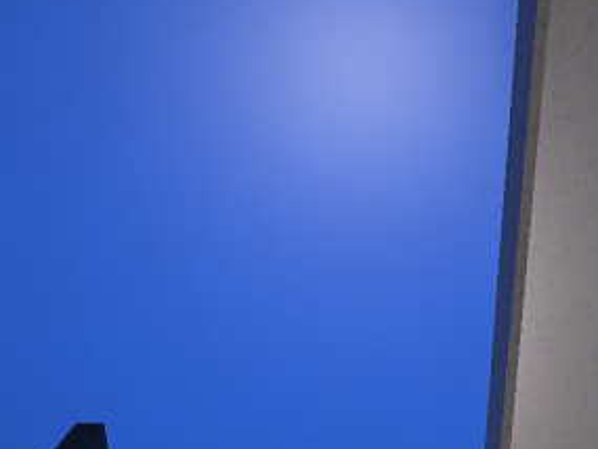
what is distance of pixel x=359, y=357 to the camera
Answer:
About 87.3cm
how far pixel x=28, y=403 from pixel x=219, y=284
Answer:
About 26.0cm
Is pixel x=527, y=89 out past 31cm from the camera?
Answer:
No
how far between pixel x=359, y=357 and pixel x=536, y=51
Answer:
About 74.7cm
Of pixel x=536, y=51 and pixel x=28, y=403, which one is farther from the camera?
Answer:
Pixel x=28, y=403
What's the distance to pixel x=150, y=387 from the camera position?
Answer:
About 91.6cm
Depth of pixel x=219, y=284 from the viewer?
Answer:
About 86.0cm
